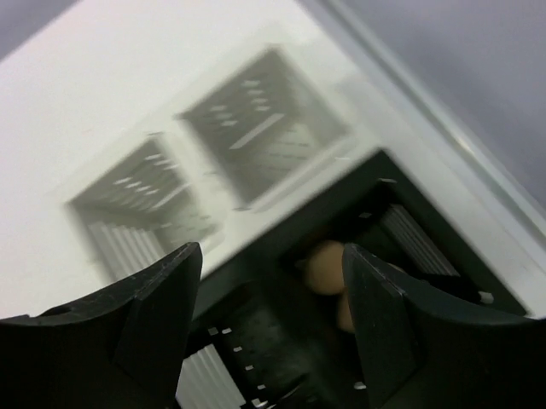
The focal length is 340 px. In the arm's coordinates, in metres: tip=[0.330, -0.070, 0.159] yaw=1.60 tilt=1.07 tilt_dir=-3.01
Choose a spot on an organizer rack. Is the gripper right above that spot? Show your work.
Organizer rack: pixel (257, 145)
Where the gripper would land: (282, 254)
Offset right in the picture ≈ -0.038 m
Offset up in the picture ≈ 0.102 m
Picture right, in the arm's axes = (cos(yaw), sin(yaw)) = (cos(1.60), sin(1.60)) = (-0.029, 1.000)
Picture up, in the arm's axes = (-sin(yaw), cos(yaw)) = (-1.000, -0.029)
Move = offset right · picture right + offset up · picture up = -0.038 · (-0.029, 1.000) + 0.102 · (-1.000, -0.029) = (-0.101, -0.041) m
New position = tip + move = (0.330, -0.070) + (-0.101, -0.041) = (0.229, -0.111) m
Distance to move = √((-0.101)² + (-0.041)²) = 0.109 m
Lined up (within 0.02 m)? 0.109 ≥ 0.02, so no
